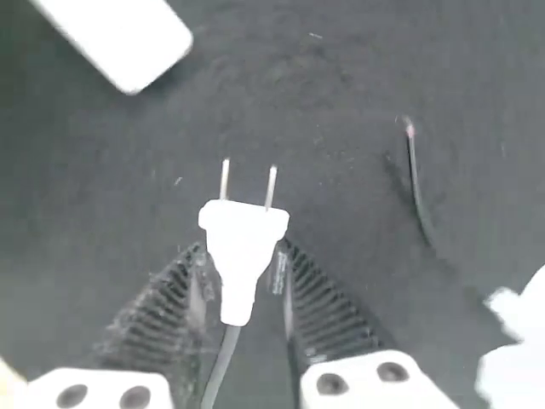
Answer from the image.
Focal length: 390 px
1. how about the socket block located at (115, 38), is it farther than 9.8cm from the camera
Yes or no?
Yes
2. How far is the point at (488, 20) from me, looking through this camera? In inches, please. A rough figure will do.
Looks like 8in.
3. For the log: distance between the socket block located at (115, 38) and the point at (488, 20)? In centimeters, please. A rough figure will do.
Somewhere around 18cm.
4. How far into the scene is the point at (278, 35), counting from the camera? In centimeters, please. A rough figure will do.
About 17cm.
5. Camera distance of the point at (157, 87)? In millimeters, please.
Somewhere near 166mm.
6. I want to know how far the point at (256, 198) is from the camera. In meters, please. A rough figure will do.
Depth: 0.19m.
